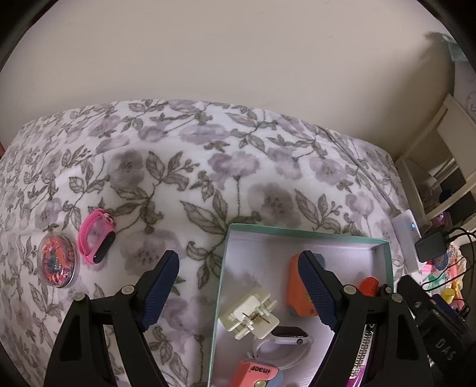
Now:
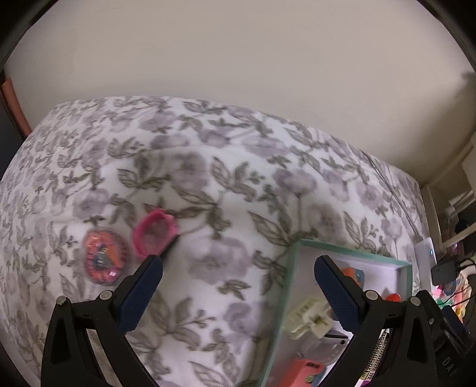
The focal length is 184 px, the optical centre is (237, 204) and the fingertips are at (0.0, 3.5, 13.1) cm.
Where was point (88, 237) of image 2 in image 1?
[44, 244]
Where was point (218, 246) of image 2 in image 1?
[151, 239]
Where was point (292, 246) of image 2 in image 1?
[227, 233]
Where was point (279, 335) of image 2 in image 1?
[214, 334]
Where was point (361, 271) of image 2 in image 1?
[319, 255]
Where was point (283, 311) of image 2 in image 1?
[217, 307]
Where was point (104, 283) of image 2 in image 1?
[58, 285]
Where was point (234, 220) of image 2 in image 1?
[166, 211]
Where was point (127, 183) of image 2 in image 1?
[75, 189]
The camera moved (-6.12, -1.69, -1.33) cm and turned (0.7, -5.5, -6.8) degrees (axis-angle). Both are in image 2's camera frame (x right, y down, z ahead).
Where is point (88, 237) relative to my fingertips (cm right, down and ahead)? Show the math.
In image 1: (44, 244)
Lens distortion: too large to triangulate
Estimated depth ≈ 16.6 cm
Right of the camera ≈ -18.0 cm
Down from the camera ≈ 4.0 cm
From the fingertips = (right, down, depth) - fingertips = (-18.0, 4.0, 16.6) - (0.0, 3.5, 13.1) = (-18.0, 0.5, 3.5) cm
Between the fingers? no
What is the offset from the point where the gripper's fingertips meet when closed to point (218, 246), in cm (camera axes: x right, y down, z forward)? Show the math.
In image 1: (151, 239)
Lens distortion: too large to triangulate
Estimated depth ≈ 21.0 cm
Right of the camera = (x - centre x) · depth / focal length = (218 - 237) · 21.0 / 184 = -2.2 cm
Down from the camera = (y - centre y) · depth / focal length = (246 - 204) · 21.0 / 184 = 4.8 cm
From the fingertips = (right, down, depth) - fingertips = (-2.2, 4.8, 21.0) - (0.0, 3.5, 13.1) = (-2.2, 1.3, 7.9) cm
Between the fingers? no
